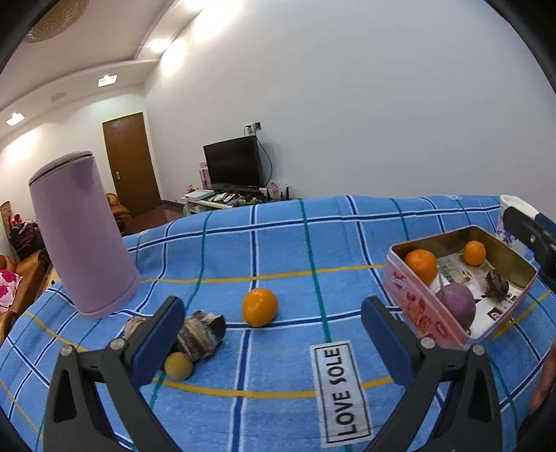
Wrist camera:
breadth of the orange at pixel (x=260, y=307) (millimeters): 37
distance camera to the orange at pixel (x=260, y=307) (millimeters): 197
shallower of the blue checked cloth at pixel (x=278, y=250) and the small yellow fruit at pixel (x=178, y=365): small yellow fruit
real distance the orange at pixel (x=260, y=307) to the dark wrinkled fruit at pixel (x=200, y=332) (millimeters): 62
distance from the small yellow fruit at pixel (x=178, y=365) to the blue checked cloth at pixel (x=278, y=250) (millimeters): 196
